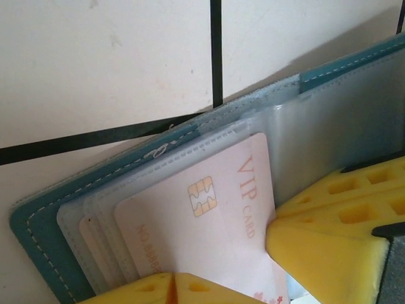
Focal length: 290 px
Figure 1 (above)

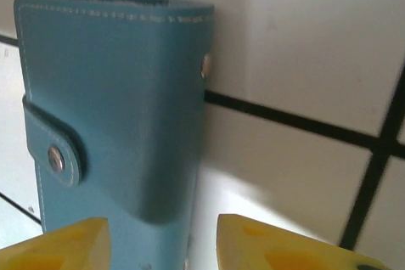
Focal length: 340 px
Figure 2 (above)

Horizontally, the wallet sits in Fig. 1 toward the right.
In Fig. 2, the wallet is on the left.
